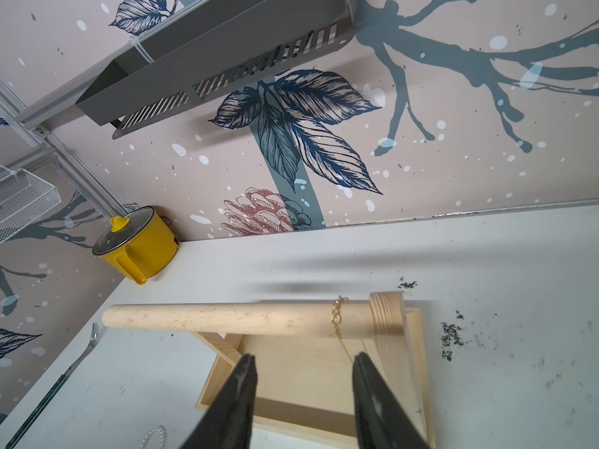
What distance is the spot at x=589, y=404 from the camera at?
Answer: 24.6 cm from the camera.
Say the depth of the spot at x=107, y=340.
Answer: 58.0 cm, roughly.
So which is further, the spot at x=563, y=271 or the spot at x=112, y=40?
Answer: The spot at x=112, y=40 sits farther back.
Which one is farther, camera-wise: the spot at x=572, y=73 or the spot at x=154, y=180?
Answer: Looks like the spot at x=154, y=180.
